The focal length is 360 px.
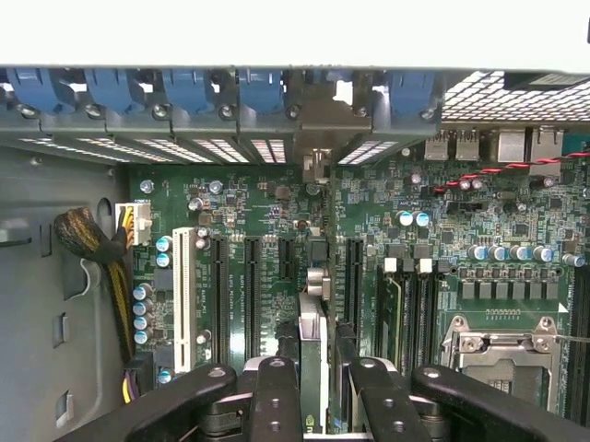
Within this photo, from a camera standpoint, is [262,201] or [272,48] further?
[262,201]

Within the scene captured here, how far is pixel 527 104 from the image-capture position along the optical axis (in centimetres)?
15.3

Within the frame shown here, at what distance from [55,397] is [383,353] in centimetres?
17.0

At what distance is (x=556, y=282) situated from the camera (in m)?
0.23

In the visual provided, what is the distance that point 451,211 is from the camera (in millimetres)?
220

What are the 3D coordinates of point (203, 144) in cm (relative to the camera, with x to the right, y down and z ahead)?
(-3.4, -3.1, 13.6)

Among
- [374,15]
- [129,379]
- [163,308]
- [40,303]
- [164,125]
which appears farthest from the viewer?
[163,308]

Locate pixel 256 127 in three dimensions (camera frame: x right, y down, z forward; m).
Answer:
(-0.011, -0.030, 0.111)

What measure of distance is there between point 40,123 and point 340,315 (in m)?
0.18

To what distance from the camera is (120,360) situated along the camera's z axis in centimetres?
22.1

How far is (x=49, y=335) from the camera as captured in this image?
0.522 ft

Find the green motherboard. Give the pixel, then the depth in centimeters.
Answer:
[276, 275], 22.4 centimeters

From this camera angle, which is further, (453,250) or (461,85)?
(453,250)

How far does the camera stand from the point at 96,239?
0.16 meters

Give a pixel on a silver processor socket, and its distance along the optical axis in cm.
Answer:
[502, 346], 22.4 cm

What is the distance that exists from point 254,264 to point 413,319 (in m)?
0.10

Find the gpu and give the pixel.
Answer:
(313, 360)

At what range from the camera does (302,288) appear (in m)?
0.22

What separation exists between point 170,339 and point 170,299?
25mm

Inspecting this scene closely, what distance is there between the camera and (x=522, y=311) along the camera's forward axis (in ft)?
0.74
